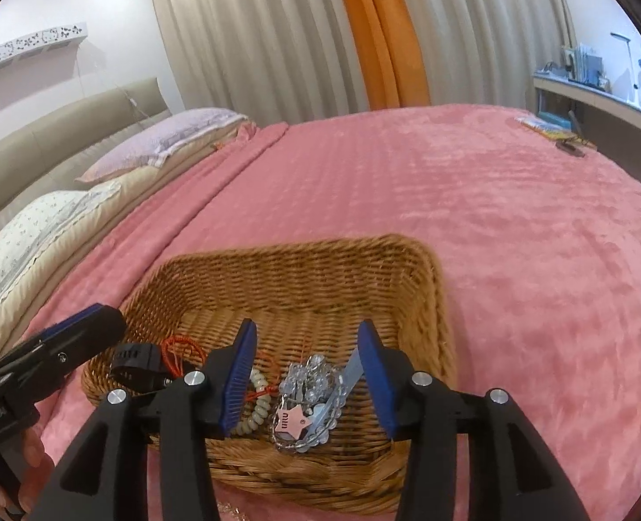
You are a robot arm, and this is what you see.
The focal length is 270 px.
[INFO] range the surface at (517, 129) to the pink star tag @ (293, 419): 88.5 cm
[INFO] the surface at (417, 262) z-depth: 18.8 cm
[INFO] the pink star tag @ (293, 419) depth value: 14.5 cm
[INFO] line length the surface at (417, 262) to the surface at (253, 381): 14.4 cm
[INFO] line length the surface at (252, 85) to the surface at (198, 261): 181.8 cm
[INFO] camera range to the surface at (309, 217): 38.6 cm
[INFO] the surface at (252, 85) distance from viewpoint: 156.6 cm
